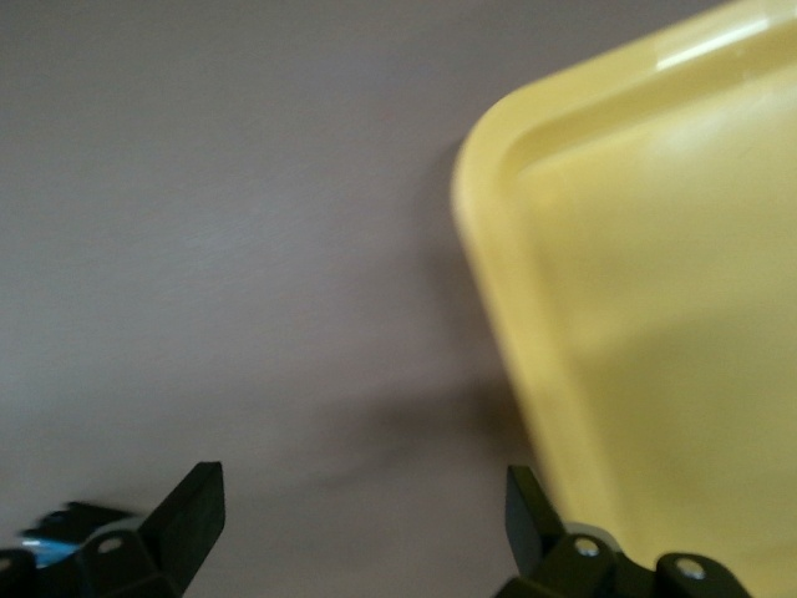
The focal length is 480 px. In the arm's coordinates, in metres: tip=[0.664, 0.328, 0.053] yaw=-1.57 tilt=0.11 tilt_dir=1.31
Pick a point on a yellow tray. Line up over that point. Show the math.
Yellow tray: at (627, 187)
Going straight down, the gripper lands at: (390, 420)
Offset right in the picture ≈ 0.101 m
Offset up in the picture ≈ 0.102 m
Picture right, in the arm's axes = (cos(yaw), sin(yaw)) = (cos(-1.57), sin(-1.57)) = (0.001, -1.000)
Picture up, in the arm's axes = (-sin(yaw), cos(yaw)) = (1.000, 0.001)
Move = offset right × picture right + offset up × picture up = 0.101 × (0.001, -1.000) + 0.102 × (1.000, 0.001) = (0.102, -0.101) m
New position = tip + move = (0.664, 0.328) + (0.102, -0.101) = (0.766, 0.227) m
Distance to move = √(0.102² + (-0.101)²) = 0.144 m
Lined up before moving (within 0.02 m)? 0.144 ≥ 0.02, so no
